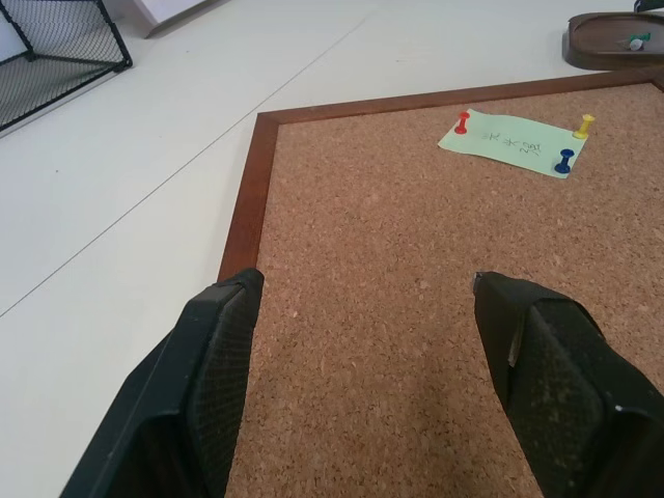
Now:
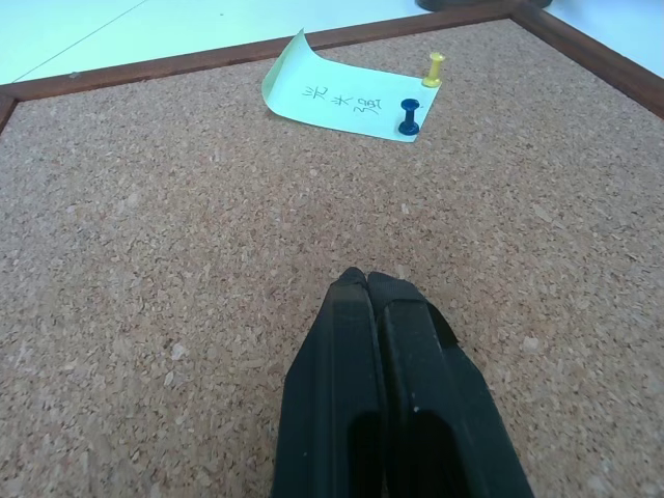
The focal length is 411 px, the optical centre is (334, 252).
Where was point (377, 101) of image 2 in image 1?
[537, 145]
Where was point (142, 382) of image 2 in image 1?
[406, 297]
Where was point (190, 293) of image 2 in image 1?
[424, 255]
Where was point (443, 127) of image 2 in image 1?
[588, 169]
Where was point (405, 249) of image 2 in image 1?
[560, 247]
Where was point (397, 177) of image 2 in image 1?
[554, 202]
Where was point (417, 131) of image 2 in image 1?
[568, 171]
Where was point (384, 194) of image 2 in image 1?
[545, 212]
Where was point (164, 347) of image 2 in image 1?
[415, 281]
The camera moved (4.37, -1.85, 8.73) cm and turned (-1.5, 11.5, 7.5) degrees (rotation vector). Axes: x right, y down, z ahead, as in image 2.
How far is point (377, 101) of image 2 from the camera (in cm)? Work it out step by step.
Same point in image 1: (537, 145)
Lens distortion: small
Corrected for the turn = (537, 145) rotated by (1.5, -11.5, -7.5) degrees = (429, 122)
Parallax in x = 429 - 377 = 52 px
Pixels from centre = 429 - 334 = 95 px
Depth = (focal length * move right - pixels from centre * move ahead) / parallax = (411 * 4.37 - 95 * 8.73) / 52 = (1796.07 - 829.35) / 52 = 966.72 / 52 = 18.6 cm
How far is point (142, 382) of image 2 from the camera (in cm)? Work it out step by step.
Same point in image 1: (406, 297)
Lens distortion: small
Corrected for the turn = (406, 297) rotated by (1.5, -11.5, -7.5) degrees = (327, 281)
Parallax in x = 327 - 142 = 185 px
Pixels from centre = 327 - 334 = -7 px
Depth = (focal length * move right - pixels from centre * move ahead) / parallax = (411 * 4.37 - (-7) * 8.73) / 185 = (1796.07 - (-61.11)) / 185 = 1857.18 / 185 = 10.0 cm
